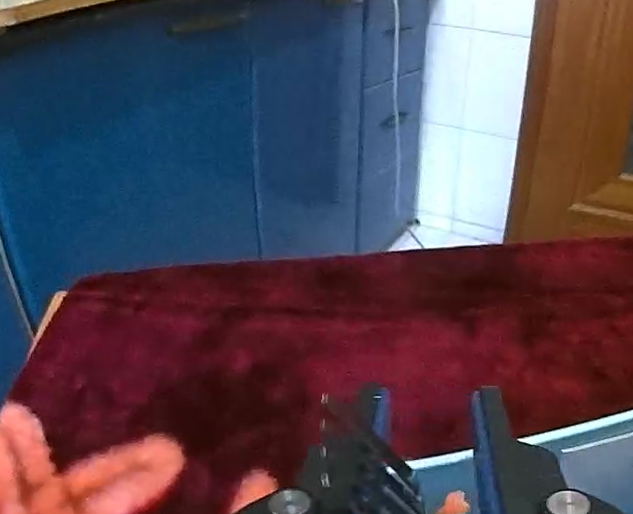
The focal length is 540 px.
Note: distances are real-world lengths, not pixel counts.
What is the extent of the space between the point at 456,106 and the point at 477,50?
0.178 metres

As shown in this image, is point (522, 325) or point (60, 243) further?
point (60, 243)

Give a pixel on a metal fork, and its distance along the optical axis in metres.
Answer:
(382, 480), 0.087 metres

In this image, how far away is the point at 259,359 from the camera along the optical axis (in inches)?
12.63

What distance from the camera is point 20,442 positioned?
26.2 centimetres

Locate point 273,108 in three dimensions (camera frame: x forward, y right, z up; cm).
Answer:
(90.8, -8.0, 25.3)

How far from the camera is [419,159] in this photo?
1605mm

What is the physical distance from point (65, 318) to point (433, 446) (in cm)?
26.3

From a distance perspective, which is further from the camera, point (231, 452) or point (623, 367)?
point (623, 367)

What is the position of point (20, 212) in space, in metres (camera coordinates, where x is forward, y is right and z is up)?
(0.543, -0.338, 0.049)

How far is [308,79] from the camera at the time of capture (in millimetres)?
971

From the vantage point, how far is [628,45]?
1071mm

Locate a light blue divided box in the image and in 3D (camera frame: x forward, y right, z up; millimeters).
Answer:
[622, 432], at (140, 92, -55)

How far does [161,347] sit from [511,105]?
1.312 meters

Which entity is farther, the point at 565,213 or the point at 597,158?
the point at 565,213

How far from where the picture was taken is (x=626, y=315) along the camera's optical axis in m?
0.336

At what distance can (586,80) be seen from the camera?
115.8 centimetres

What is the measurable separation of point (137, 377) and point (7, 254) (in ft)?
1.148

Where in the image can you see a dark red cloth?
(448, 318)

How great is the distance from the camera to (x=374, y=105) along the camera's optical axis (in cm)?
123.1
